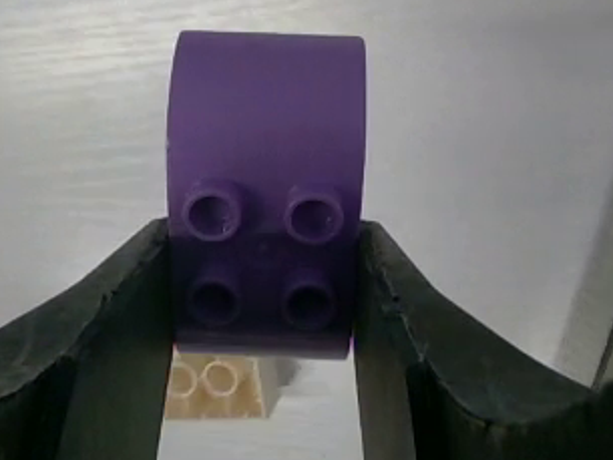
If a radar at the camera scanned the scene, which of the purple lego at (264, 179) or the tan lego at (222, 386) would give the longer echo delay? The tan lego
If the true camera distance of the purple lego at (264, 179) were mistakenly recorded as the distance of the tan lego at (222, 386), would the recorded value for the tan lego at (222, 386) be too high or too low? Too low
